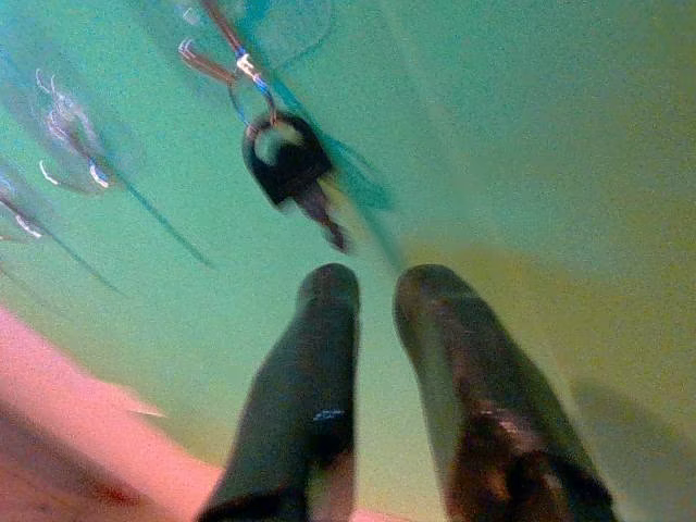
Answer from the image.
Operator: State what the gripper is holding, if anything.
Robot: Nothing; its fingers look empty.
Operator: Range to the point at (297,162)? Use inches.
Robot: 4.5 inches
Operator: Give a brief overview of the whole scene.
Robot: Two dark gripper fingers reach in from the bottom over a green-teal surface. A key with a black head, attached to a metal ring, is just beyond the fingertips, and other blurry items with shiny highlights are at the left. A pinkish area fills the lower left corner.
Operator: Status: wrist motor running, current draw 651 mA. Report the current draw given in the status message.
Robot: The current draw is 651 mA.
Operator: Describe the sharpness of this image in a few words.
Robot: Grainy, with noticeable motion blur.
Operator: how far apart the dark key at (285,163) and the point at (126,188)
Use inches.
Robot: 3.1 inches
